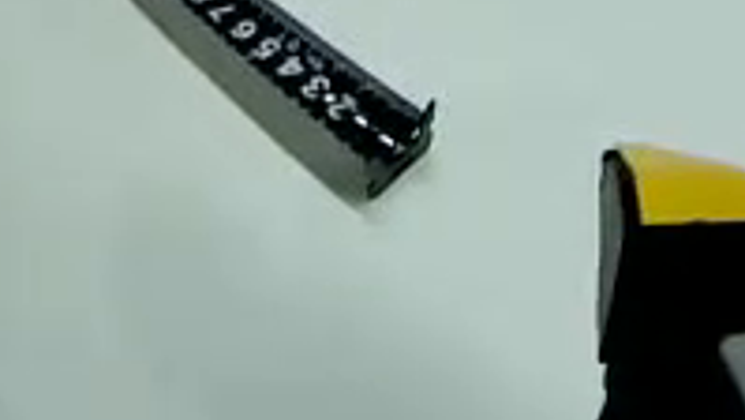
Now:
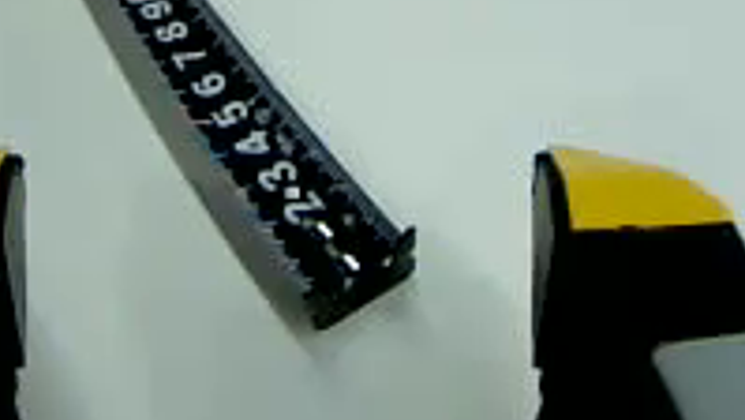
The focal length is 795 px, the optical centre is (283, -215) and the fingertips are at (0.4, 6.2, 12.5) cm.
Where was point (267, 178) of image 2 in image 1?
[308, 89]
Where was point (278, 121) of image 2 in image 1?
[307, 48]
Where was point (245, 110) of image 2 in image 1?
[278, 43]
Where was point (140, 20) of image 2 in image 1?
out of view
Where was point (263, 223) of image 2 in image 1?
[315, 120]
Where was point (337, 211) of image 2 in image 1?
[368, 105]
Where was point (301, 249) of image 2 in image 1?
[349, 135]
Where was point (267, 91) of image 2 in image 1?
[295, 27]
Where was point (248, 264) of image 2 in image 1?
[304, 160]
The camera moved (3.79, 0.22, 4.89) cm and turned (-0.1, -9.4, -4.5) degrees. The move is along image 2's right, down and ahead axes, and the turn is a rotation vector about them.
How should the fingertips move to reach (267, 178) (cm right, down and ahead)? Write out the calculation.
Same point in image 1: (308, 89)
Lens distortion: noticeable, but triangulation still works here
Corrected for the turn = (308, 89) rotated by (0.1, 9.4, 4.5) degrees = (416, 99)
Disparity in x = 416 - 267 = 149 px
Pixels from centre = 416 - 283 = 133 px
Depth = (focal length · move right - pixels from centre · move ahead) / disparity = (795 · 3.79 - 133 · 4.89) / 149 = (3013.05 - 650.37) / 149 = 2362.68 / 149 = 15.9 cm
Right of the camera ≈ -0.4 cm
Down from the camera ≈ 8.6 cm
Offset = (right, down, depth) - fingertips = (-0.4, 8.6, 15.9) - (0.4, 6.2, 12.5) = (-0.8, 2.4, 3.4) cm
Between the fingers? no
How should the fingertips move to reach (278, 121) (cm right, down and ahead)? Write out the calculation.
Same point in image 1: (307, 48)
Lens distortion: noticeable, but triangulation still works here
Corrected for the turn = (307, 48) rotated by (0.1, 9.4, 4.5) degrees = (418, 57)
Disparity in x = 418 - 278 = 140 px
Pixels from centre = 418 - 283 = 135 px
Depth = (focal length · move right - pixels from centre · move ahead) / disparity = (795 · 3.79 - 135 · 4.89) / 140 = (3013.05 - 660.15) / 140 = 2352.9 / 140 = 16.8 cm
Right of the camera ≈ -0.1 cm
Down from the camera ≈ 7.6 cm
Offset = (right, down, depth) - fingertips = (-0.1, 7.6, 16.8) - (0.4, 6.2, 12.5) = (-0.5, 1.4, 4.3) cm
Between the fingers? no
